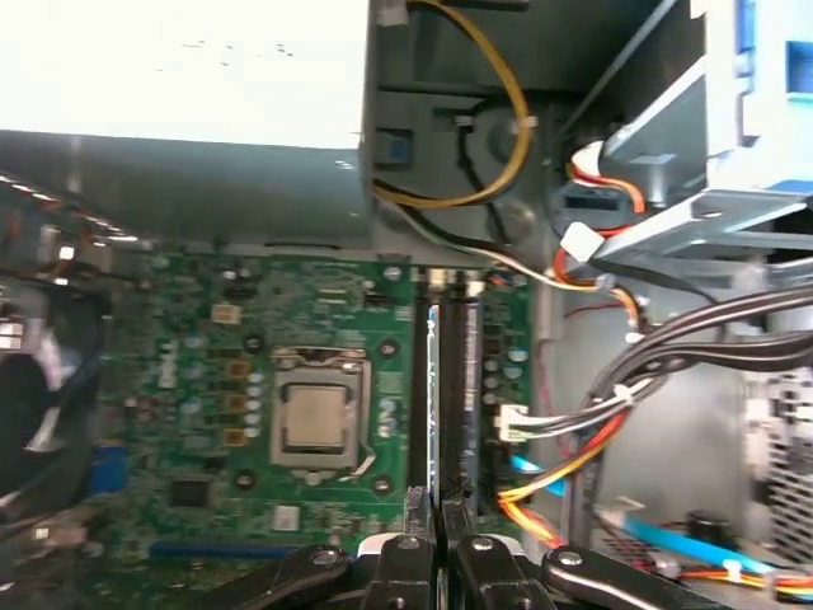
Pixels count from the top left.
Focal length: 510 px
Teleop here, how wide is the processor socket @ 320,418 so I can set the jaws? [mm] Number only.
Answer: 53
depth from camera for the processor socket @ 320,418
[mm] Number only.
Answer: 275
